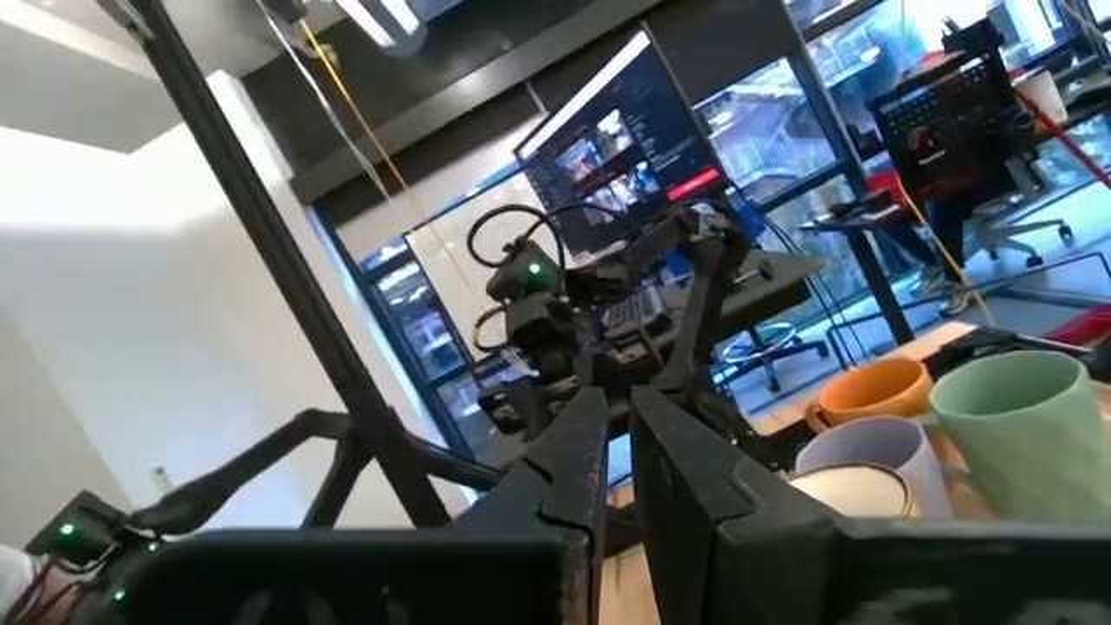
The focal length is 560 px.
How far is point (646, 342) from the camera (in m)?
0.53
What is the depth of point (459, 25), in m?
3.29
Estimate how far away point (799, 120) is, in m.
3.31
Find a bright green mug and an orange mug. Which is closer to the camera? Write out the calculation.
Bright green mug: pixel (1047, 471), depth ≈ 35.4 cm
Orange mug: pixel (877, 382), depth ≈ 50.0 cm
Depths: 35.4 < 50.0
Closer to the camera: bright green mug
